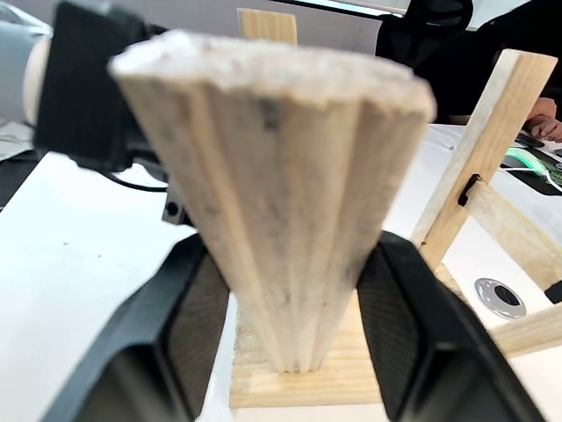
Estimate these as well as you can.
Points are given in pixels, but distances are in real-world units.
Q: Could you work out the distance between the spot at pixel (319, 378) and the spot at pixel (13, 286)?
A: 10.5 inches
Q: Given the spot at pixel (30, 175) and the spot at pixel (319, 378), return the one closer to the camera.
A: the spot at pixel (319, 378)
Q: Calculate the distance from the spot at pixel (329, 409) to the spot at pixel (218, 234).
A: 6.8 inches
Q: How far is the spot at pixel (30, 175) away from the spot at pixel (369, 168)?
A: 17.6 inches
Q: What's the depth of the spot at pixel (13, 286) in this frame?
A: 8.9 inches
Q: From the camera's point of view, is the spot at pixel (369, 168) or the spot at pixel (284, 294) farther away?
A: the spot at pixel (284, 294)
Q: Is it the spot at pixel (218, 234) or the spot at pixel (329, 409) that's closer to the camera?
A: the spot at pixel (218, 234)
